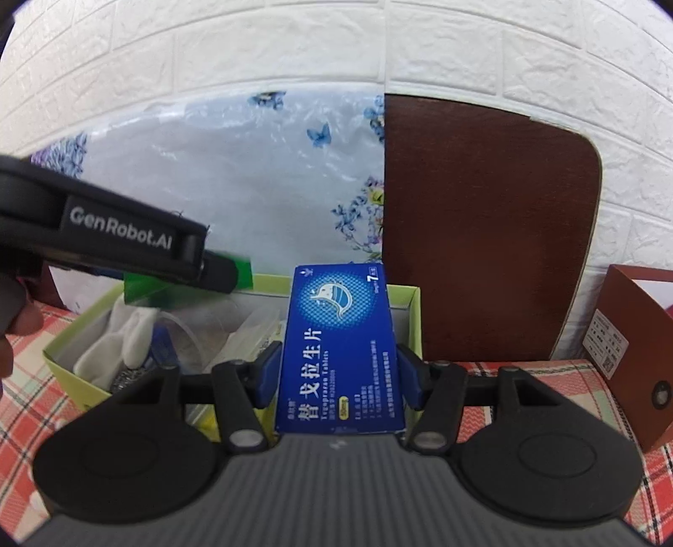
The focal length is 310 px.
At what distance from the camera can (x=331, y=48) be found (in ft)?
0.704

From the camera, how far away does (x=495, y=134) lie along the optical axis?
21.1cm

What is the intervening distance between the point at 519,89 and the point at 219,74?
0.270 m

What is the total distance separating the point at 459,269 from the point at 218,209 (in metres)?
0.220

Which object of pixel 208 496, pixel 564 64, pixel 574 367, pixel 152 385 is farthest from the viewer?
pixel 574 367

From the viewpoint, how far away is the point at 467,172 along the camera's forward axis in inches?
8.94

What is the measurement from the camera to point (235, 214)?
0.264 meters

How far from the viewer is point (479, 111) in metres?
0.206

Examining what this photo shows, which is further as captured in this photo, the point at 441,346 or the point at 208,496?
the point at 441,346

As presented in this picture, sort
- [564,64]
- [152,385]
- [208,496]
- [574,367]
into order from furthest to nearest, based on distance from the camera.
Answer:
[574,367], [564,64], [152,385], [208,496]

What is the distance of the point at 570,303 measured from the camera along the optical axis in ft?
0.857

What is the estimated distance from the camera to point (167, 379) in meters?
0.076

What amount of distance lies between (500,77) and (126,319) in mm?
388

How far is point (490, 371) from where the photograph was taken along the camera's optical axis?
0.274 m

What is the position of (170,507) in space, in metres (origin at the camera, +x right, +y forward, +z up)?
(-0.026, 0.033, -0.037)

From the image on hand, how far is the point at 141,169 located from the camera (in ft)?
0.831

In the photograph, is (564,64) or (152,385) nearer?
(152,385)

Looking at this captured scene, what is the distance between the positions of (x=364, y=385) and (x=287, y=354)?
1.33 inches

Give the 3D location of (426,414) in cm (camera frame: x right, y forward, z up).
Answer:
(2.1, 6.6, -3.4)

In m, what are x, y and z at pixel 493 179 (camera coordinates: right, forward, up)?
(0.128, 0.226, 0.076)

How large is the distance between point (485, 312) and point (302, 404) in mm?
231

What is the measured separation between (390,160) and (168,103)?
22.2 cm
